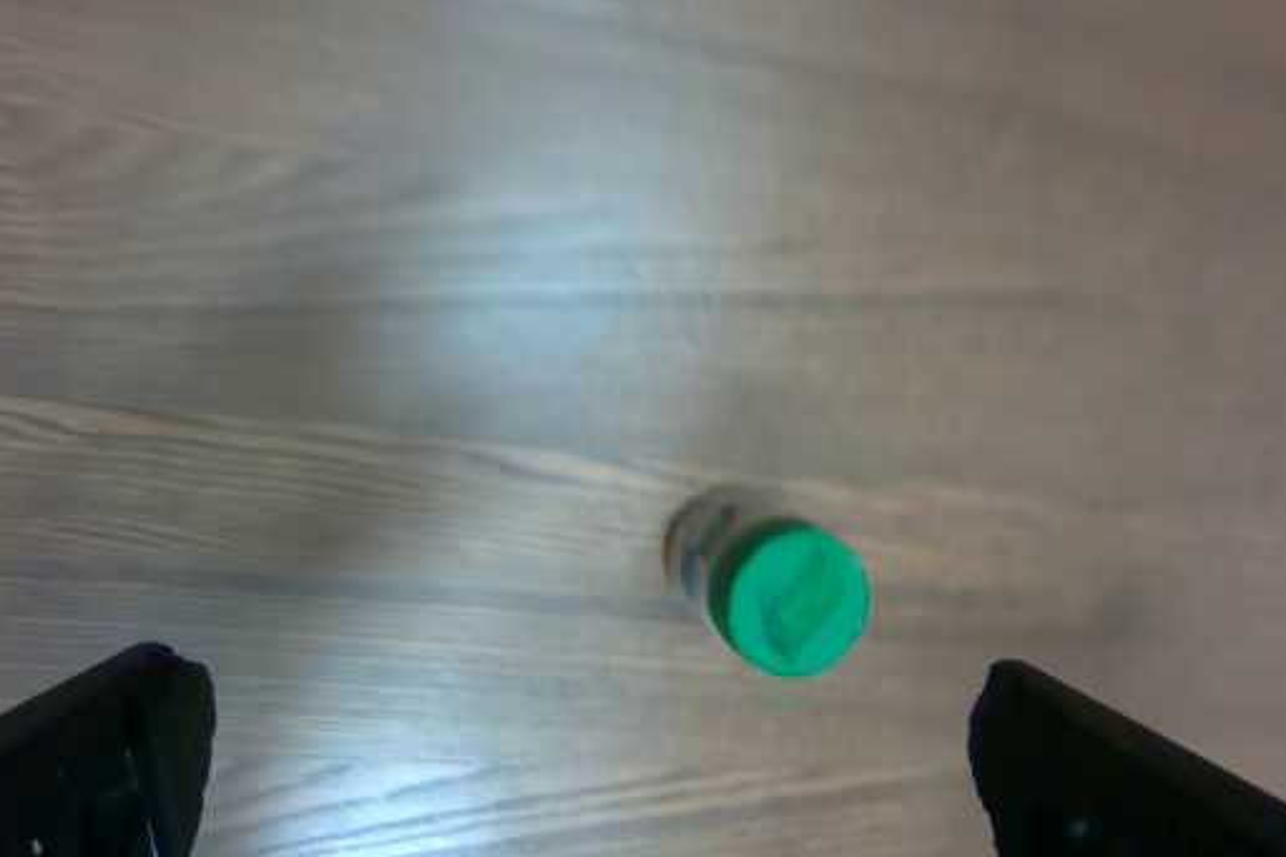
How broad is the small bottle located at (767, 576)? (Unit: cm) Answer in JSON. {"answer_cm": 6.2}
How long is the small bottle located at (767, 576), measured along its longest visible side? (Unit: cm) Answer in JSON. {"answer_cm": 10.1}
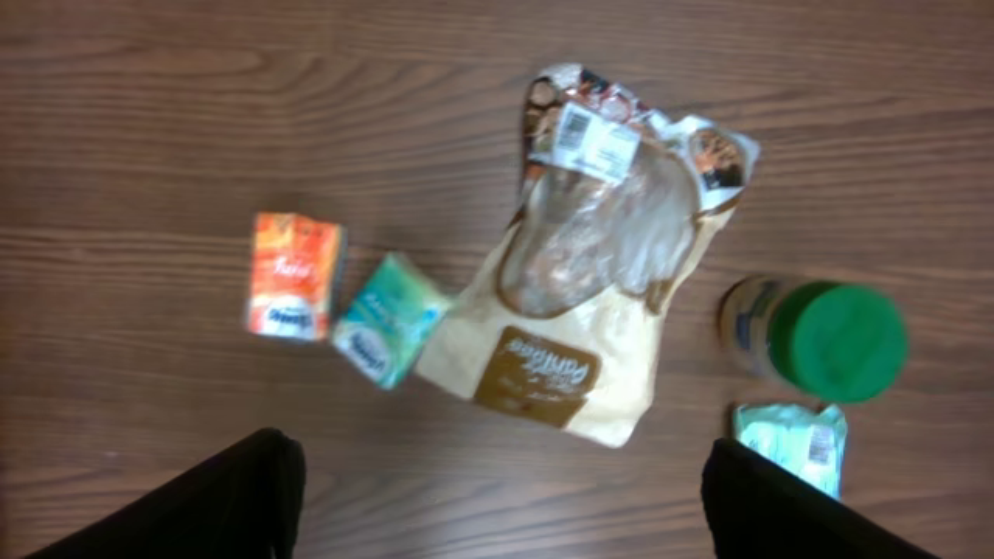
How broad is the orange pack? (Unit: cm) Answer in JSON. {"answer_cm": 4.9}
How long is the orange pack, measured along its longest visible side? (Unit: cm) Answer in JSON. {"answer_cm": 7.7}
